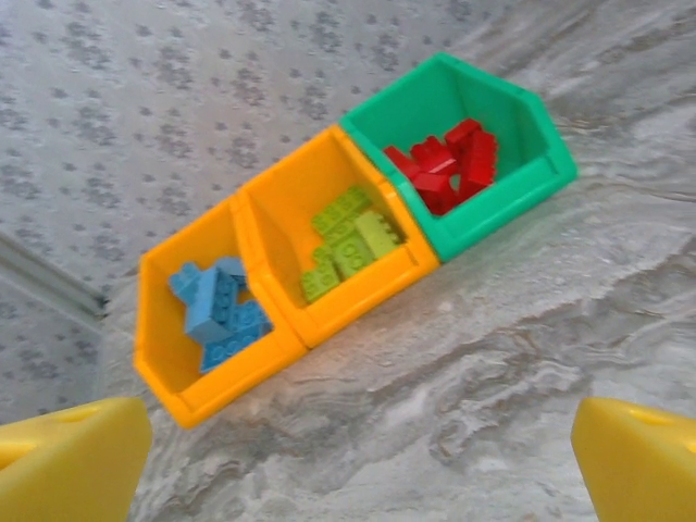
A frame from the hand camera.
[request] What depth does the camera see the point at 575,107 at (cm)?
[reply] about 39.2 cm
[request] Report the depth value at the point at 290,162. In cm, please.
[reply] about 41.5 cm
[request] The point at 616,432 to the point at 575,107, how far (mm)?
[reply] about 392 mm
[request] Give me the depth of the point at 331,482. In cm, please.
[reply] about 28.7 cm
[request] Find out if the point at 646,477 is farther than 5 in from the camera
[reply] no
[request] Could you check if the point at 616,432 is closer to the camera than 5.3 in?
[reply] yes
